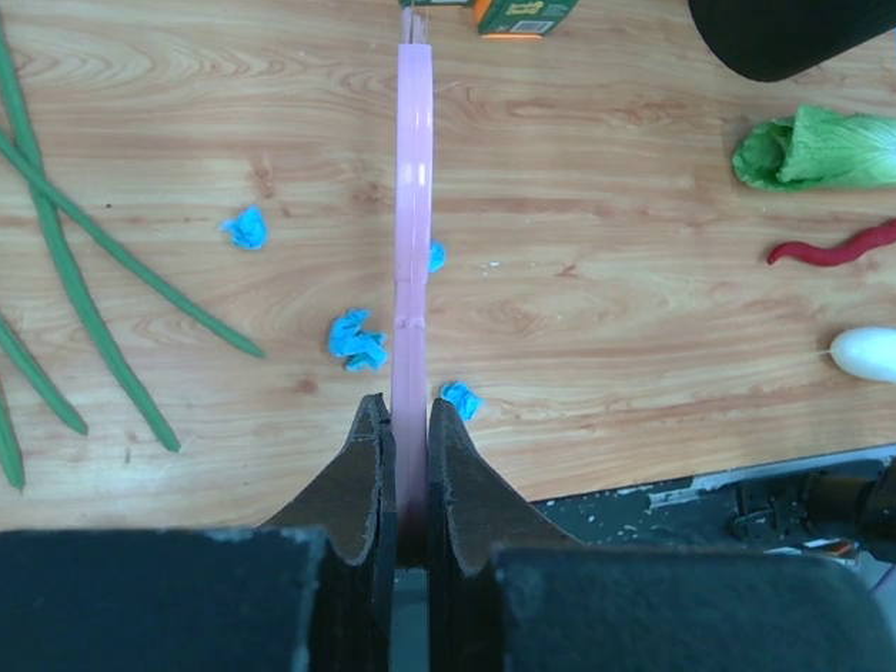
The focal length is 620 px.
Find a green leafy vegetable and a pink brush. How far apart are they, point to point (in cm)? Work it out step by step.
Green leafy vegetable: pixel (823, 147), depth ≈ 59.9 cm
Pink brush: pixel (415, 73), depth ≈ 16.7 cm
Gap across the image ≈ 41.3 cm
Depth gap = 59.9 − 16.7 = 43.2 cm
Distance = √(gap across the image² + depth gap²) = √(41.3² + 43.2²) = 59.8 cm
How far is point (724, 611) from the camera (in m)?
0.031
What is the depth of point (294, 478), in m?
0.479
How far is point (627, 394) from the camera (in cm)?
58.3
